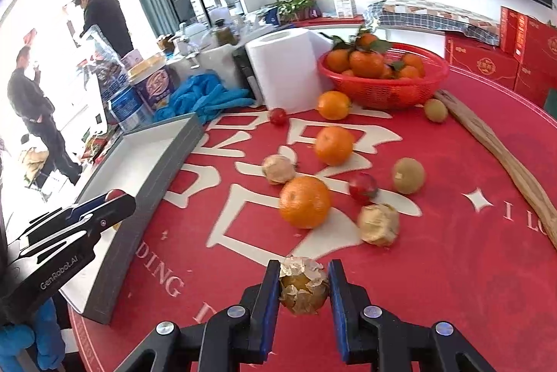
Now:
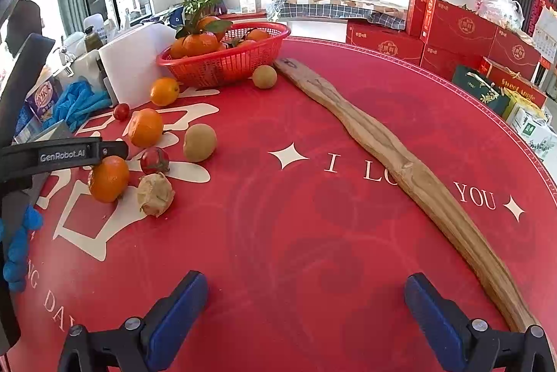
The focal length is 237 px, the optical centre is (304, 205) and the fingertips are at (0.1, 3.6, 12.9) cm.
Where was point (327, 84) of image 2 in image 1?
[487, 128]
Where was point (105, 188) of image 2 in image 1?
[317, 210]
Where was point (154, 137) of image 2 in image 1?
[344, 157]
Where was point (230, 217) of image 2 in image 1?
[446, 252]
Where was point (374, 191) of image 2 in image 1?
[534, 239]
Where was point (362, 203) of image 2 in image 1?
[529, 248]
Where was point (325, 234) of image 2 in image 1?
[510, 271]
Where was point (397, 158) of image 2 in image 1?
[547, 212]
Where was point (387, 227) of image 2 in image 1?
[542, 268]
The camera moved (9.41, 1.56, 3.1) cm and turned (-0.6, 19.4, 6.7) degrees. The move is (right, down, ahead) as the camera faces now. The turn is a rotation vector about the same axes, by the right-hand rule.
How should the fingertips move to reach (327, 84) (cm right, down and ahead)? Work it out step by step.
In image 1: (487, 128)
Lens distortion: too large to triangulate
Depth by eye ≈ 21.8 cm
Right of the camera ≈ 2.3 cm
Down from the camera ≈ -12.2 cm
Offset = (right, down, depth) − fingertips = (2.3, -12.2, 21.8) − (0.1, 3.6, 12.9) = (2.2, -15.8, 8.9) cm
Would closing now pinch that exact spot? no
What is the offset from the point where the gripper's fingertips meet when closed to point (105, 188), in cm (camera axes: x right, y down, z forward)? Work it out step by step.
In image 1: (317, 210)
Lens distortion: too large to triangulate
Depth by eye ≈ 12.2 cm
Right of the camera ≈ -13.9 cm
Down from the camera ≈ -1.1 cm
Offset = (right, down, depth) − fingertips = (-13.9, -1.1, 12.2) − (0.1, 3.6, 12.9) = (-14.0, -4.7, -0.7) cm
Would closing now pinch that exact spot? no
